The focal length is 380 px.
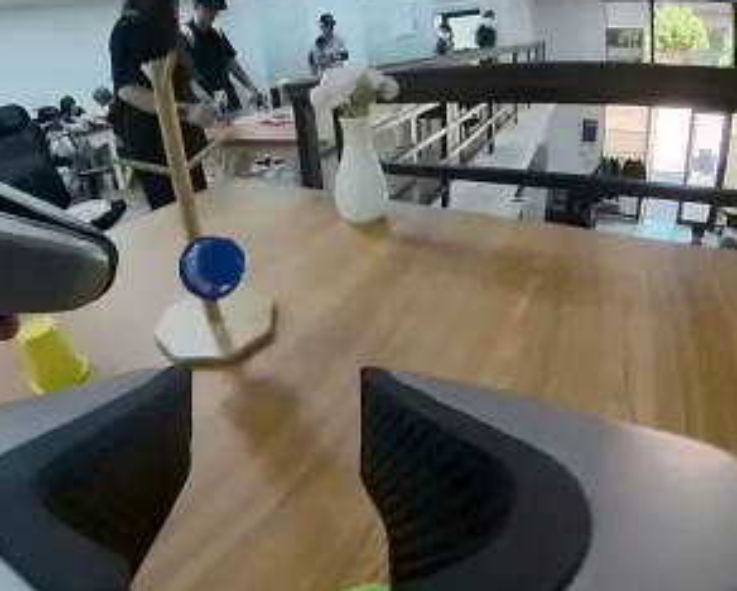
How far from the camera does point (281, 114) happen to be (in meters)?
1.93

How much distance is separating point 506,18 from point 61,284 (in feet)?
18.19

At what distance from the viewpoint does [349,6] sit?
4.47 m

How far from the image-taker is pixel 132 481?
7.8cm

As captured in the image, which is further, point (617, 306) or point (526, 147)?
point (526, 147)

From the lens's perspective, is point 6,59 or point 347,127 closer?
point 347,127

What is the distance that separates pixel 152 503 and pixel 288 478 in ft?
0.84

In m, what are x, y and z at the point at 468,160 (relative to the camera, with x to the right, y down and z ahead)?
(0.724, -0.902, 2.575)

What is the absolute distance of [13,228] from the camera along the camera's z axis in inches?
3.29

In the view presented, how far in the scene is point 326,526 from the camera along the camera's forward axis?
28.9cm

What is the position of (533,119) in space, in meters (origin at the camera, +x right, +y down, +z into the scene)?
(2.174, -2.058, 4.430)

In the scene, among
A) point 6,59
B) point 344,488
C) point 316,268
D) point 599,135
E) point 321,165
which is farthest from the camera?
point 599,135

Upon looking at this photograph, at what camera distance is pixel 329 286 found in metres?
0.56

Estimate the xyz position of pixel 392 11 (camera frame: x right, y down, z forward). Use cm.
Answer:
(51.7, -381.1, 434.1)

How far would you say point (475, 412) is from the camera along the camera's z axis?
93mm

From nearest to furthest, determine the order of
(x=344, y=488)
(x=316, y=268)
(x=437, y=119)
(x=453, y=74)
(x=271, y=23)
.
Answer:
(x=344, y=488)
(x=316, y=268)
(x=453, y=74)
(x=437, y=119)
(x=271, y=23)

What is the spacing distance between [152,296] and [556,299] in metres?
0.57

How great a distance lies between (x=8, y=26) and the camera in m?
2.55

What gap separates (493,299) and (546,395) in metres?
0.16

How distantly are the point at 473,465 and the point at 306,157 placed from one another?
109.4 centimetres

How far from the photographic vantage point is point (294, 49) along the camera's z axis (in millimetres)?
5071

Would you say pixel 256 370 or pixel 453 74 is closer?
pixel 256 370

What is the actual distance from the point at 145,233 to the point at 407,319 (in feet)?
2.00
